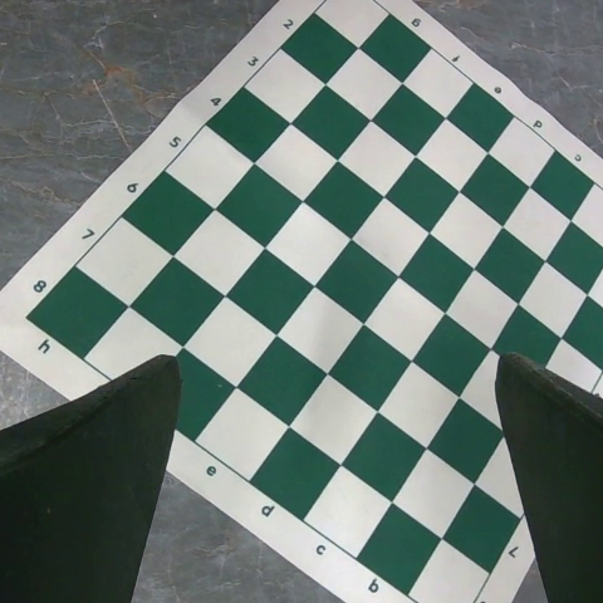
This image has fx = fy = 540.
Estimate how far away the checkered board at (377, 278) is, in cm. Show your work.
Actual size ≈ 33.3 cm
Edges: (214, 502), (516, 89)
Size in pixels = √((516 − 214)² + (502 − 89)²) = 512 px
Distance from the camera = focal length × actual size ÷ size in pixels = 540 × 33.3 ÷ 512 = 35.1 cm
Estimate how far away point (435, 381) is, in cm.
33.0
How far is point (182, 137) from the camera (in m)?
0.322
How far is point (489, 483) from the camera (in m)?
0.327
